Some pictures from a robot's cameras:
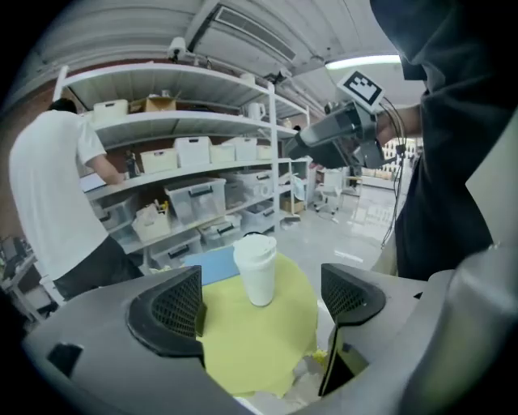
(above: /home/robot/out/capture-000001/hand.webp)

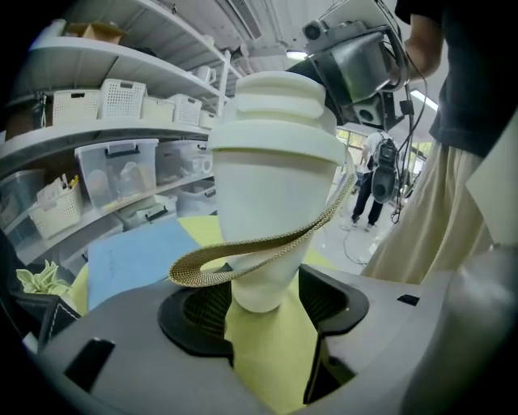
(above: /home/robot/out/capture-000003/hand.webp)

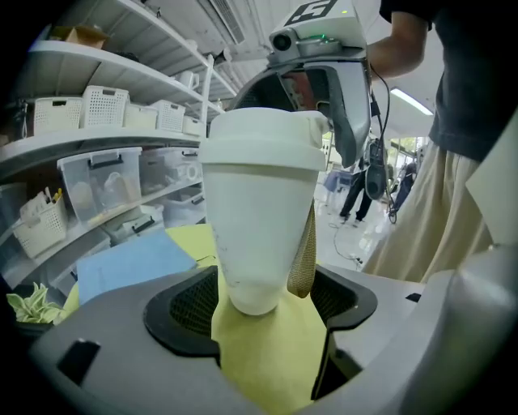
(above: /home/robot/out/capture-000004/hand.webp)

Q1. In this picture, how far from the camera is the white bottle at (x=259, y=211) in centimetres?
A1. 6.8

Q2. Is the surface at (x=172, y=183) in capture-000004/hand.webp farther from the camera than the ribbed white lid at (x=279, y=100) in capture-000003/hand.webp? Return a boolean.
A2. true

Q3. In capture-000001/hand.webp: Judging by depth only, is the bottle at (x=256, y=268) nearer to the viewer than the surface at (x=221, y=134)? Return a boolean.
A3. true

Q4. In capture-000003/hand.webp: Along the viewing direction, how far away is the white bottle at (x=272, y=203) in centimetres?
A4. 5.6

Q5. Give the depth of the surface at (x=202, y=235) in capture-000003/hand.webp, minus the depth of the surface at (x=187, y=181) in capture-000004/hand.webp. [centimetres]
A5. -71.8

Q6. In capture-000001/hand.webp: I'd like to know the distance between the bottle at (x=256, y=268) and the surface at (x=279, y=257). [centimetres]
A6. 26.6

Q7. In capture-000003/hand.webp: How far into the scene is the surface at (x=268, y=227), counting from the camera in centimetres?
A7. 6.7

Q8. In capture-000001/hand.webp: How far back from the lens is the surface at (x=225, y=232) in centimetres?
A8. 114.4

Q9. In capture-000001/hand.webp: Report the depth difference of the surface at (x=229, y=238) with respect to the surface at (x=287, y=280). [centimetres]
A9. 89.4

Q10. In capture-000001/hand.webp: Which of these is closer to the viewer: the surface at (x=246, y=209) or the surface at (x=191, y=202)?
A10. surface at (x=191, y=202)

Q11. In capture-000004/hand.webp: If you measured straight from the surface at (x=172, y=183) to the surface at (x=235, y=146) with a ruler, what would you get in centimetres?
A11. 103.1

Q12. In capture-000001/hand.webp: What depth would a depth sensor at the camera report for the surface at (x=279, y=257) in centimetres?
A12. 45.1

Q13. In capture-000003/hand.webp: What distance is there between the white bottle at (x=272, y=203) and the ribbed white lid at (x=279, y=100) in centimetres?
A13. 5.0

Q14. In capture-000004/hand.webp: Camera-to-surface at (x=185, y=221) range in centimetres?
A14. 106.3

